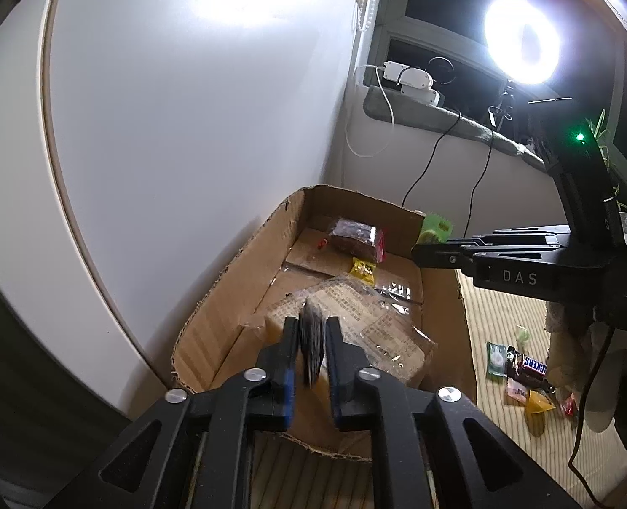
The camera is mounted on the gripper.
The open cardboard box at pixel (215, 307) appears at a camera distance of 15.6 centimetres.
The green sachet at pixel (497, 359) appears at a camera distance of 20.2 centimetres.
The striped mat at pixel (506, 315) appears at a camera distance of 26.2 centimetres.
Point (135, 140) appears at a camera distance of 8.8 centimetres.
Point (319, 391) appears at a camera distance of 14.0 centimetres.
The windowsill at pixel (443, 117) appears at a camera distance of 49.6 centimetres.
